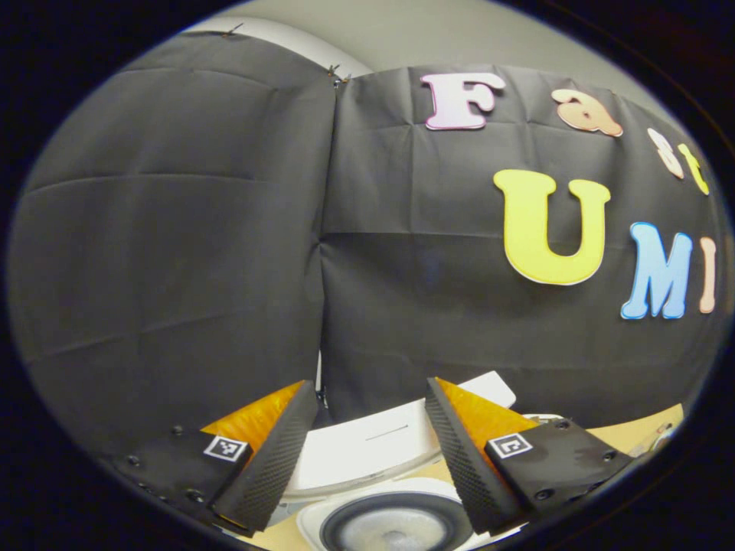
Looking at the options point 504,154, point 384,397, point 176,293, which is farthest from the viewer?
point 384,397

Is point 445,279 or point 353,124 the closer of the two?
point 445,279

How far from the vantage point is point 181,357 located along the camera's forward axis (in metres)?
0.45

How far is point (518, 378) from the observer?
56.3 cm

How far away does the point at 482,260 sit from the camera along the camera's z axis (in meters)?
0.58

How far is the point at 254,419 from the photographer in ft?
0.30

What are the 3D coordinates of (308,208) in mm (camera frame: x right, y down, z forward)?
(-195, -250, 760)

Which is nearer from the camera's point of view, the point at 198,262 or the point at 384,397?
the point at 198,262

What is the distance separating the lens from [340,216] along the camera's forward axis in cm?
78.3

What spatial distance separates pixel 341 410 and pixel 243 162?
3.482 feet

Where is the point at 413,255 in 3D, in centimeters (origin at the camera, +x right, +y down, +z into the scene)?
(12.9, -6.2, 67.2)

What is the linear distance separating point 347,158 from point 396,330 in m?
0.68

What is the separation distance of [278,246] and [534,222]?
28.16 inches

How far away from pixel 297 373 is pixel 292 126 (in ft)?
3.16

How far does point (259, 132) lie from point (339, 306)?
690mm

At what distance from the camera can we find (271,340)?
68.0 cm

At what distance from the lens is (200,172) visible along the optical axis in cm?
46.0

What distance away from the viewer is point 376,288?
2.393 feet

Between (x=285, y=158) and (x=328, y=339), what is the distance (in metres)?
0.71

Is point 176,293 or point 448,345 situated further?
point 448,345

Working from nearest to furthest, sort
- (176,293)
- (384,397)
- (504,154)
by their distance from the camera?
(176,293) → (504,154) → (384,397)

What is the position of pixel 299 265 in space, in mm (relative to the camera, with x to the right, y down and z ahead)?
(-215, -37, 754)

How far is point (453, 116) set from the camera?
594 millimetres
